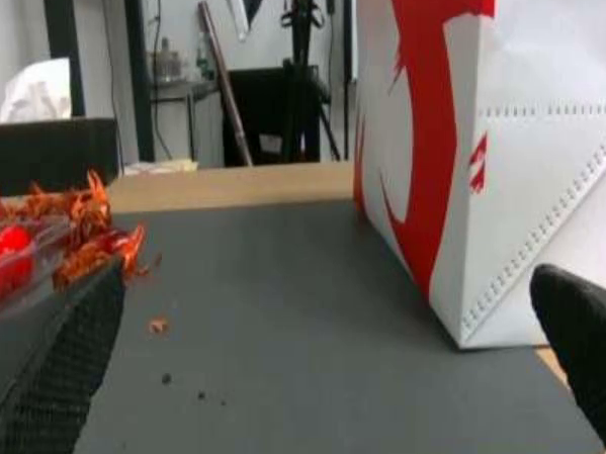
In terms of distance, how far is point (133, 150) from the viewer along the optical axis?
1.426 meters

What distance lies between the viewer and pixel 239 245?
451 millimetres

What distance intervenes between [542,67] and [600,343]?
169 millimetres

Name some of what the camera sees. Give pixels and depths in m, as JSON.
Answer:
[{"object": "bag", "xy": [555, 110], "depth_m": 0.245}]

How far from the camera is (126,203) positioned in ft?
2.033

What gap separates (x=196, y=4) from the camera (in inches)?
111.37

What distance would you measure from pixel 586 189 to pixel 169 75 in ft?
6.293

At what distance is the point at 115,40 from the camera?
1.271 m

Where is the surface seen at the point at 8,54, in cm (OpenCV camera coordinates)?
(-53.0, -23.4, 87.1)

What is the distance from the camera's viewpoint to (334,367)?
0.258 meters

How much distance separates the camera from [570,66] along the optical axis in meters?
0.242

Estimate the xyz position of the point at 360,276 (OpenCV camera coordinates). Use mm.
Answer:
(42, 28, 364)

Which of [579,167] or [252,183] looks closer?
[579,167]

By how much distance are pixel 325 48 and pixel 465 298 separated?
8.526ft

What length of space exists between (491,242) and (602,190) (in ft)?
0.198

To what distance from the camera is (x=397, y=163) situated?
0.342m

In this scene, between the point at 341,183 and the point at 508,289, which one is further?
the point at 341,183

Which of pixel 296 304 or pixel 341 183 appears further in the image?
pixel 341 183
